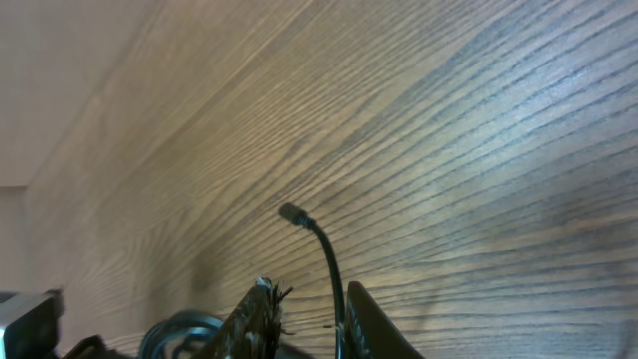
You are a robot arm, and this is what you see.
Operator: If I'm looking through this camera, how far away is the point at x=257, y=264?
Robot: 30.7 centimeters
Operator: depth of the point at x=439, y=256 relative to the point at x=561, y=125, how much more
Robot: 4.0 centimeters
Operator: Let me know the depth of the point at x=299, y=260.
Robot: 27.7 centimeters
Operator: Pick the farther one: the point at x=153, y=281 or the point at x=314, y=193.
Robot: the point at x=153, y=281
Operator: Give me the range from the camera to the point at x=296, y=319.
Robot: 28.2 centimeters
Operator: If you stretched a string from the point at x=439, y=256 straight to the point at x=257, y=264, how long would it be?
Robot: 17.0 centimeters
Operator: Estimate the real-world distance between the point at x=314, y=193 and the point at x=299, y=260.
Robot: 6.0 centimeters
